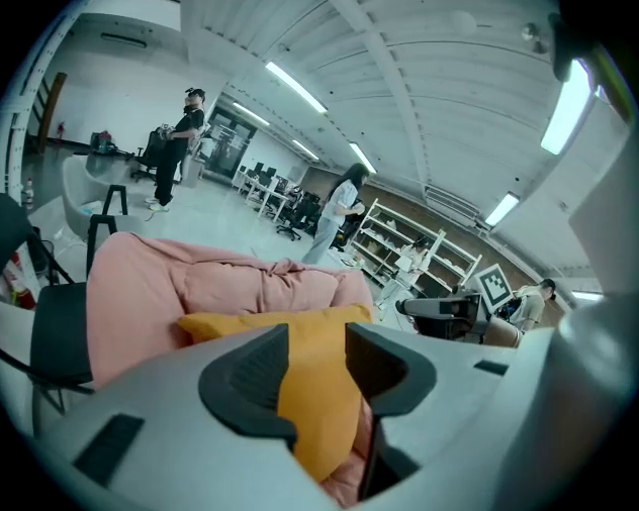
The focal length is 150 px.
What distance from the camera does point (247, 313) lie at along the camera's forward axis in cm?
23.3

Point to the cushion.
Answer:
(238,324)

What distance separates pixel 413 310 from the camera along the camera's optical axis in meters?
0.221

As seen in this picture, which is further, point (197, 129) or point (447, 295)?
point (447, 295)

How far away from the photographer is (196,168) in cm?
273.9

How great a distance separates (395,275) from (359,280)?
6.247 feet

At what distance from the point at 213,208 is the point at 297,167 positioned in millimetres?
3633

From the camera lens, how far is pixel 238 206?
347.2 centimetres

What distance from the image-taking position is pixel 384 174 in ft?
13.059

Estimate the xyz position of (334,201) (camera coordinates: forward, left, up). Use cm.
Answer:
(152.3, -15.3, 56.1)

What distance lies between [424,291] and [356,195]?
296.6 centimetres

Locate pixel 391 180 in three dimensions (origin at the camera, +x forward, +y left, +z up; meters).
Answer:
(4.059, -2.177, 2.252)

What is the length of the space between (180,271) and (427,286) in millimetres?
4183

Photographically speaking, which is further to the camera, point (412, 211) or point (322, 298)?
point (412, 211)

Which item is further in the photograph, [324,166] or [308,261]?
[324,166]

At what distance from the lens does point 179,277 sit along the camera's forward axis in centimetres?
17.2

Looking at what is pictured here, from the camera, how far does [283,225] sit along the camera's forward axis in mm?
3797

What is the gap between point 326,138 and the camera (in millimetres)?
3822
